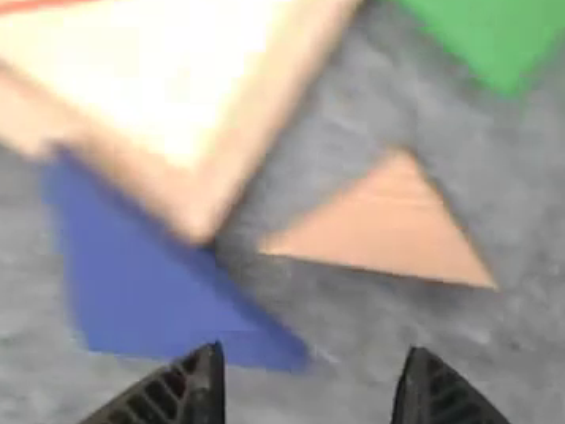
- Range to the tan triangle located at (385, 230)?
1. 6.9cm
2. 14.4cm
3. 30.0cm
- 2
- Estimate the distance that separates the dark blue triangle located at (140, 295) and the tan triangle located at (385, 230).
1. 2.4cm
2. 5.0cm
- 2
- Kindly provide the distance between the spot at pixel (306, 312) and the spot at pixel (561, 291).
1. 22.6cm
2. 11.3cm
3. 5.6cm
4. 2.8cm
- 3
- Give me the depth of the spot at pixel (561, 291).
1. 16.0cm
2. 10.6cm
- 1
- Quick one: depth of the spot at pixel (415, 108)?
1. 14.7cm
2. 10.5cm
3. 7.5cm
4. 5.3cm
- 1
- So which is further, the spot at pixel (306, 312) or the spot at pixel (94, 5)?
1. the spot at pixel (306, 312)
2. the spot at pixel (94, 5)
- 1
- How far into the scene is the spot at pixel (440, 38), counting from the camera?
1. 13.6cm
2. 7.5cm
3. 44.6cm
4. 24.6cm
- 1
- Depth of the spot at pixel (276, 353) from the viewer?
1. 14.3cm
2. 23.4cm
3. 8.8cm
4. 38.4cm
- 1
